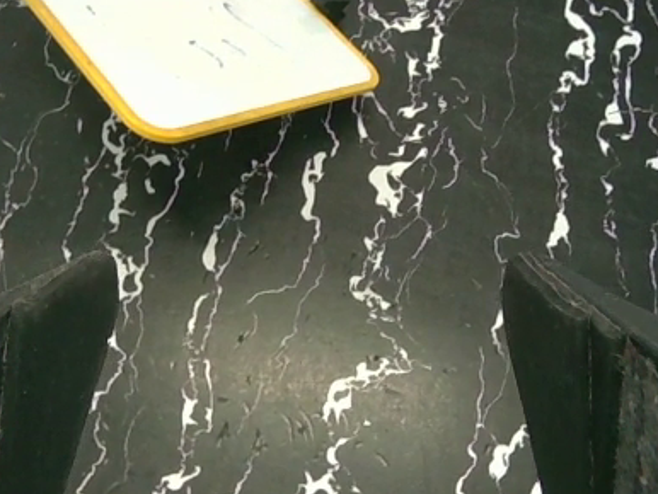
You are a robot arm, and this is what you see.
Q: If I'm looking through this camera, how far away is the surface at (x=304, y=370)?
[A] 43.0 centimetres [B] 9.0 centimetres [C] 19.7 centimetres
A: A
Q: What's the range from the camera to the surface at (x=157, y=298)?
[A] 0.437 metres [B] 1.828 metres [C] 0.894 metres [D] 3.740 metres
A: A
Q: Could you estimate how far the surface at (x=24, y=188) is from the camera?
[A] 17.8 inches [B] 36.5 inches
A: A
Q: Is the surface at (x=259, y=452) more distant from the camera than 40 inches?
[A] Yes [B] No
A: B
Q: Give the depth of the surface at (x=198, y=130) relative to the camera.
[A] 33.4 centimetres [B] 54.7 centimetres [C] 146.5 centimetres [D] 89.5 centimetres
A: A
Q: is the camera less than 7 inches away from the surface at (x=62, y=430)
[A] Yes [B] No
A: A
